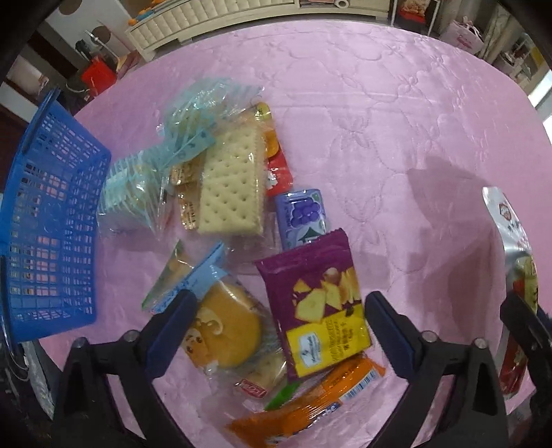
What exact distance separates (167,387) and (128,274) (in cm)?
11.8

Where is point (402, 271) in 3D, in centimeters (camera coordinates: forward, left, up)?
(12.4, -8.2, -2.7)

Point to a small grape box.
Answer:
[303, 213]

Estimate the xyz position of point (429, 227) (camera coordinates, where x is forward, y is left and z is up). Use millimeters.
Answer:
(123, -106, 3)

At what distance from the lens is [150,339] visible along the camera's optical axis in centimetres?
6.3

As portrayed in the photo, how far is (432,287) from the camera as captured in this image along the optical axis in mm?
116

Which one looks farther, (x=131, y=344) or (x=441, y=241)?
(x=441, y=241)

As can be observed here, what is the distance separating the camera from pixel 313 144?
147mm

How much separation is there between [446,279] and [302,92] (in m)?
0.188

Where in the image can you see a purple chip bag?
[317, 306]

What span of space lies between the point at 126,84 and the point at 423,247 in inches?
17.49

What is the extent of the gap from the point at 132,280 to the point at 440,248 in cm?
26.4

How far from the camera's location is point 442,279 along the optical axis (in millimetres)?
115

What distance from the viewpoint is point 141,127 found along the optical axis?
0.197 meters

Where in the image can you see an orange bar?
(310, 406)

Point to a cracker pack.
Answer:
[231,186]

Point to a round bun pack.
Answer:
(224, 331)

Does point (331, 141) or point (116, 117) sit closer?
point (331, 141)

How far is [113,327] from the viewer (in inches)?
6.35

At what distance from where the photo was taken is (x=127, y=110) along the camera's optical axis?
8.21 inches

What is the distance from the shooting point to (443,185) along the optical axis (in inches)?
4.86

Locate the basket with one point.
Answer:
(45, 220)
